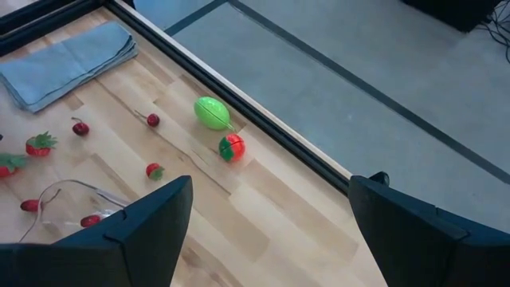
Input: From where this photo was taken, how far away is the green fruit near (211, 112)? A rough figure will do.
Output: Approximately 45 centimeters.
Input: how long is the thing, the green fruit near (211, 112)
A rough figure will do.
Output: 7 centimeters end to end.
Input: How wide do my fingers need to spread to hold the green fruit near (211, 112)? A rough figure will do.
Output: I'd put it at 5 centimeters.
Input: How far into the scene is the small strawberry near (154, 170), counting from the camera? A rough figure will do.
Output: The small strawberry near (154, 170) sits about 41 centimeters away.
